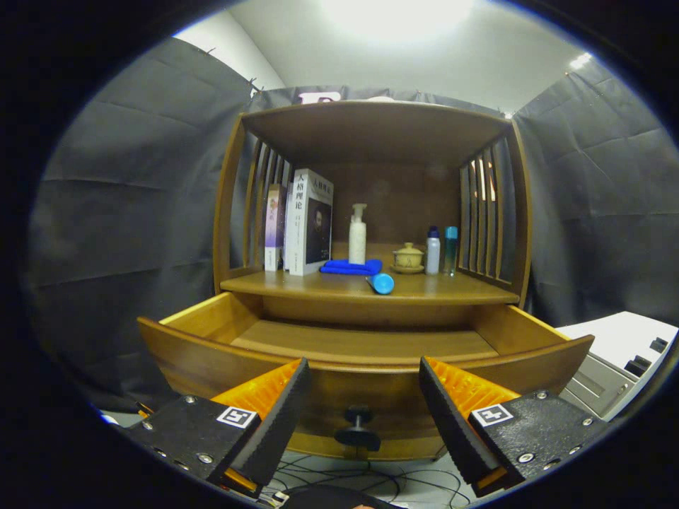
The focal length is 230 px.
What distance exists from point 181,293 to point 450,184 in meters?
1.110

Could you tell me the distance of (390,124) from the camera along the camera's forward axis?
40.5cm

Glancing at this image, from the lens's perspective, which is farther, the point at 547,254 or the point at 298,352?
the point at 547,254

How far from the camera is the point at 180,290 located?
792 mm

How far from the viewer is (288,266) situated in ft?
1.813

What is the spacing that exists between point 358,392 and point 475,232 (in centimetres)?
53.6

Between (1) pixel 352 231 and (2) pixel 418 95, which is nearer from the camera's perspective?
(1) pixel 352 231

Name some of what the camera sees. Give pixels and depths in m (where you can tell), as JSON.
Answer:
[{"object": "blue cylinder", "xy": [381, 283], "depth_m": 0.348}, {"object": "folded blue cloth", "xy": [351, 267], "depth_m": 0.542}, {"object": "small dark drawer knob", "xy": [358, 428]}, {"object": "brown wooden cabinet", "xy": [370, 212]}, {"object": "countertop", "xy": [455, 288]}]

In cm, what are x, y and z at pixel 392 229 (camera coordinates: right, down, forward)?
(15.9, -8.8, 67.9)

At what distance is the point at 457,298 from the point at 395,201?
0.445 m

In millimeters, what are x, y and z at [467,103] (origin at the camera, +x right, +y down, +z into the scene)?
(833, -1217, 1063)

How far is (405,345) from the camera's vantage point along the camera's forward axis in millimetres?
373

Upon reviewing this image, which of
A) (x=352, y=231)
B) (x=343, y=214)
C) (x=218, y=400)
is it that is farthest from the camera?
(x=343, y=214)

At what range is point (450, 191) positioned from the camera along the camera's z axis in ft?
2.102

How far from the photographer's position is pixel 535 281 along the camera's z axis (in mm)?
907

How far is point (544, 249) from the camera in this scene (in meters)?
0.881

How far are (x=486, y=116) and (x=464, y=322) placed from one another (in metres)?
0.508

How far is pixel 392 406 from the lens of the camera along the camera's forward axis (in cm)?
13.2
